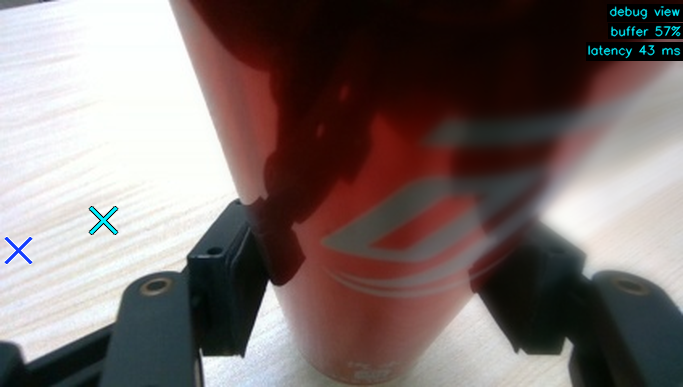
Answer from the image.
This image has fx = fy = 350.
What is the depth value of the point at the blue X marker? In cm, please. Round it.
Estimated at 17 centimetres.
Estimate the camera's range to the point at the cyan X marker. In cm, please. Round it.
Close to 18 centimetres.
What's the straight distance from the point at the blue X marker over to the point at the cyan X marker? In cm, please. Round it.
It comes to 4 centimetres.
